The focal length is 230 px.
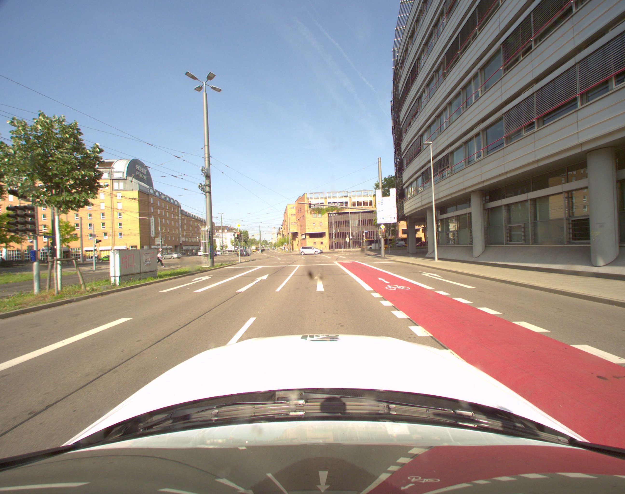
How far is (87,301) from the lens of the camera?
7.08 m

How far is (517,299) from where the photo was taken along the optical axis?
19.8 ft

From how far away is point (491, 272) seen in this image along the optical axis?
10.3 metres

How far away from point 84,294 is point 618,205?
17985 millimetres

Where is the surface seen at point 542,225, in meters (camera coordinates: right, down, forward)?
(10.48, -0.92, 10.86)

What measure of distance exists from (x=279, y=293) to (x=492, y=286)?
706 centimetres

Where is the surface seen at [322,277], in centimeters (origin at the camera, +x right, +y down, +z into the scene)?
(29, 151, 1116)

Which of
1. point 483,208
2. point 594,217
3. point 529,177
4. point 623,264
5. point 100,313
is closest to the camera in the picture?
point 100,313

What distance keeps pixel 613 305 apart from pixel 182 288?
41.0ft

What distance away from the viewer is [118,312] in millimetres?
5617

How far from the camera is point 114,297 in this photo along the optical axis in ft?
24.9

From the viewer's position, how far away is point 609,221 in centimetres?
779

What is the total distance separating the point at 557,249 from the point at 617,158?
358 centimetres

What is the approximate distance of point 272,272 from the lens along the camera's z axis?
1392 centimetres

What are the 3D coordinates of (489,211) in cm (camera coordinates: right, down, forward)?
(1038, -205, 1409)

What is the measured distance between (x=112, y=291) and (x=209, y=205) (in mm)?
10672

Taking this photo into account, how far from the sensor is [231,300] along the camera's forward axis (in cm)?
668

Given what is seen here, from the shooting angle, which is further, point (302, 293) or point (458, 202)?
point (458, 202)

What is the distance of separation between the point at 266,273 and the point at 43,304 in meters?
8.28

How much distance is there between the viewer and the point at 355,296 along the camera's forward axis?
6.98 meters

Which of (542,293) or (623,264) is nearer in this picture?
(542,293)

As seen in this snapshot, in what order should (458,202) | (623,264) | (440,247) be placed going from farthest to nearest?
1. (440,247)
2. (458,202)
3. (623,264)

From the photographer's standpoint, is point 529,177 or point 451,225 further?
point 451,225
